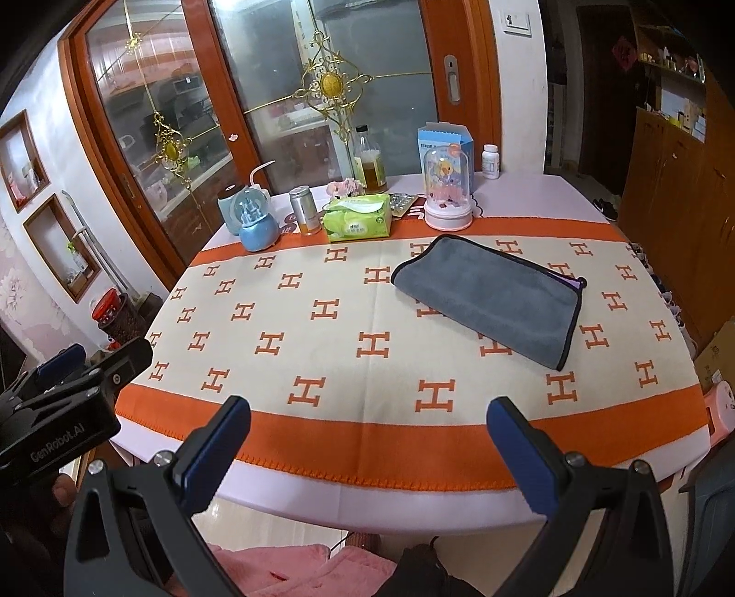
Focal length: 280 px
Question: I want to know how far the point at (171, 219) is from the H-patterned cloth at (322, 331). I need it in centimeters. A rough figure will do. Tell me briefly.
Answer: Best guess: 121 centimetres.

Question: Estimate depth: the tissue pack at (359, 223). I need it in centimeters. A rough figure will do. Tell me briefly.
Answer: Approximately 55 centimetres.

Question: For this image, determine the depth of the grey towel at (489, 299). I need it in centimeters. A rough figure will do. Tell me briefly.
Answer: Looks like 41 centimetres.

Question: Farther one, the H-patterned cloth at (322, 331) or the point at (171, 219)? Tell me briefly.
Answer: It would be the point at (171, 219).

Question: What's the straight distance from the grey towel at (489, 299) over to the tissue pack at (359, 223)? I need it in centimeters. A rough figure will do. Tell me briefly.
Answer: My estimate is 30 centimetres.

